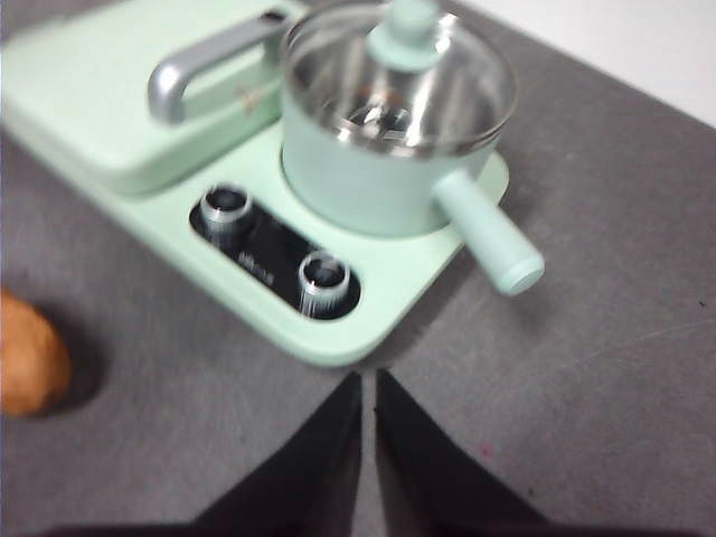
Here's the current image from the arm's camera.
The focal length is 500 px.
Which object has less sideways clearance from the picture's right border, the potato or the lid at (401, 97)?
the lid
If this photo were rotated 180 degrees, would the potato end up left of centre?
no
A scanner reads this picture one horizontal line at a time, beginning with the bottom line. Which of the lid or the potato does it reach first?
the potato
